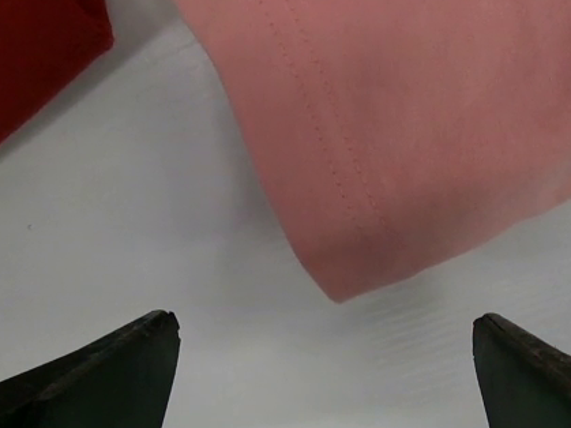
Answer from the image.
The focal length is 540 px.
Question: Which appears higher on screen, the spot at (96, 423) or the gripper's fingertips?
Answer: The gripper's fingertips are higher in the shot.

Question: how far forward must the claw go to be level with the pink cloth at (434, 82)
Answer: 3.3 cm along the approach axis.

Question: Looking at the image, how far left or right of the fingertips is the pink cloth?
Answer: Approximately 2.7 cm to the right.

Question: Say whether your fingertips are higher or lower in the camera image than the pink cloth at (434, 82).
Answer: In the camera image, the fingertips appear lower than the pink cloth at (434, 82).

